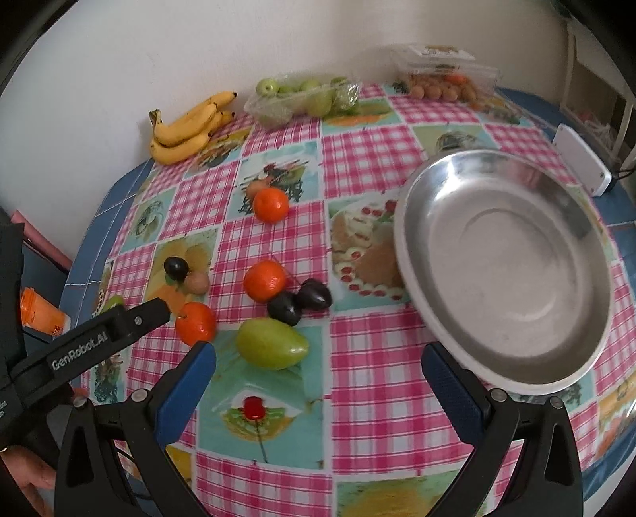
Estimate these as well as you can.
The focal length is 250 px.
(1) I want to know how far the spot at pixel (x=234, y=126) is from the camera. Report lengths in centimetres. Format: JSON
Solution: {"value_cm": 41.2}
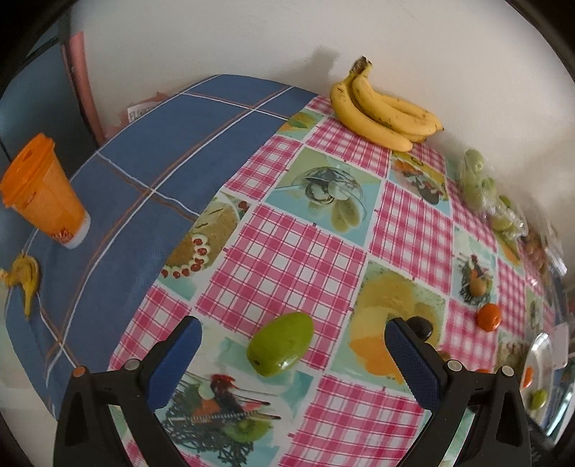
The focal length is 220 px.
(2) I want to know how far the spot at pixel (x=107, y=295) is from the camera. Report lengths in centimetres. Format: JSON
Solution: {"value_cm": 15.9}
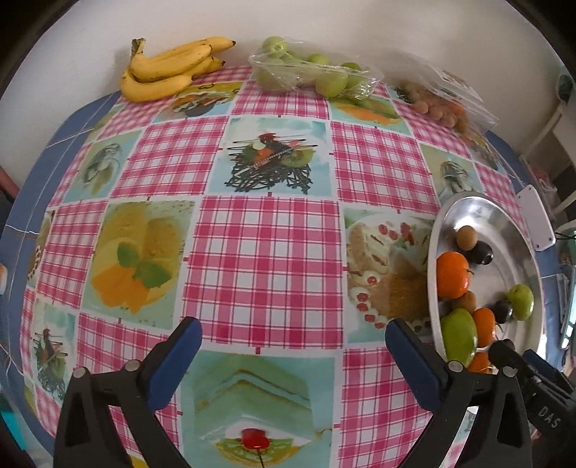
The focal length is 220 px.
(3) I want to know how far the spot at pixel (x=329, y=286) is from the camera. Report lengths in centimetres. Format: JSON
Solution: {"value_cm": 16.6}
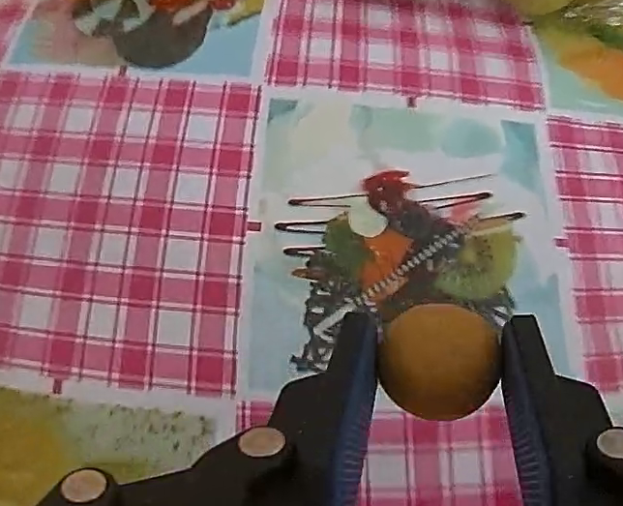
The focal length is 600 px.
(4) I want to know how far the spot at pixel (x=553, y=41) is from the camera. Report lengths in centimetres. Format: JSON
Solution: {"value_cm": 26.1}
